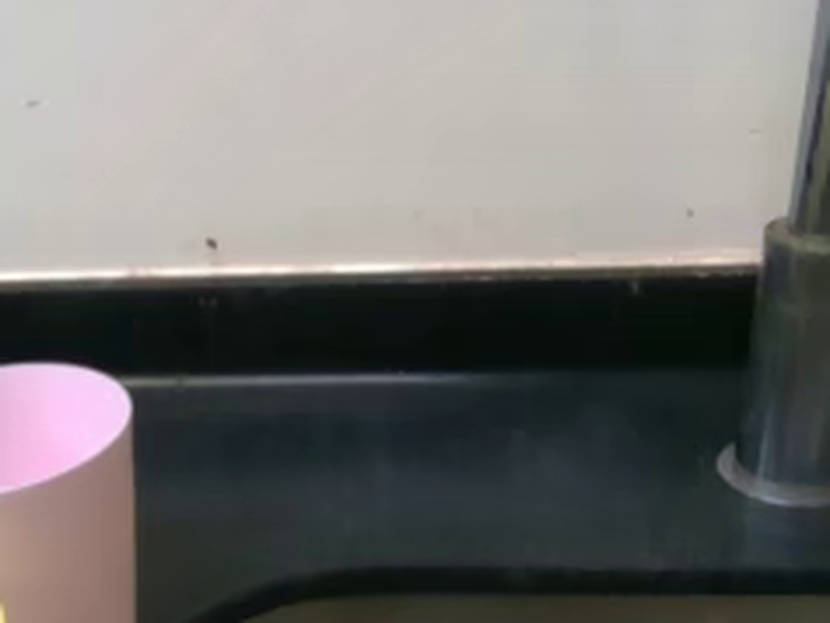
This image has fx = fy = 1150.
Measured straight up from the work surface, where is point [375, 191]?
3.1 inches.
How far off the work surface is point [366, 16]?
5.9 inches.
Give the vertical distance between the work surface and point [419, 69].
5.1 inches.
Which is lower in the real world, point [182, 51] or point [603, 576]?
Point [603, 576].
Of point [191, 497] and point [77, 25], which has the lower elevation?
Point [191, 497].
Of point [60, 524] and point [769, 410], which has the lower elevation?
Point [769, 410].
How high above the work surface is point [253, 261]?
1.9 inches.
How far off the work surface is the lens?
9.4 inches.
